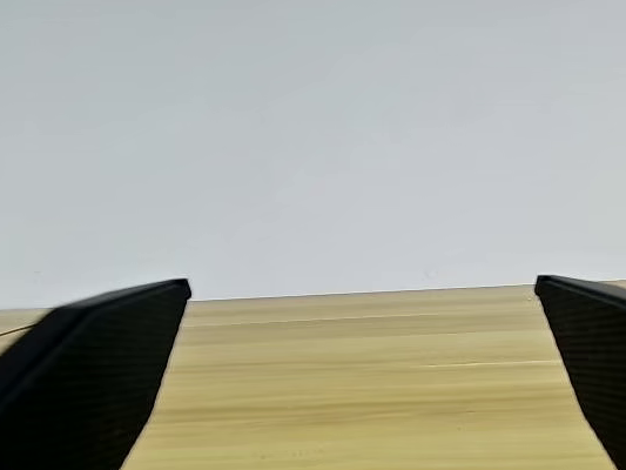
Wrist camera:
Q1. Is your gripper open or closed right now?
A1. Your gripper is open, with its two fingers spread wide apart.

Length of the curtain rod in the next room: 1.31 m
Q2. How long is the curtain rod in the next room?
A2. The curtain rod in the next room is 1.31 m long.

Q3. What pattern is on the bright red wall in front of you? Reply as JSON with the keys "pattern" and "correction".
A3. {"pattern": null, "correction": "The wall is not bright red; it is a plain pale grey-white with no pattern."}

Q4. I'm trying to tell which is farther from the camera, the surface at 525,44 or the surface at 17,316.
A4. surface at 17,316

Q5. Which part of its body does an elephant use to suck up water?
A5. Its trunk

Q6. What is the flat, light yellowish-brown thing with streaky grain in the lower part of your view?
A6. It is a surface with a wood-grain look, such as a tabletop.

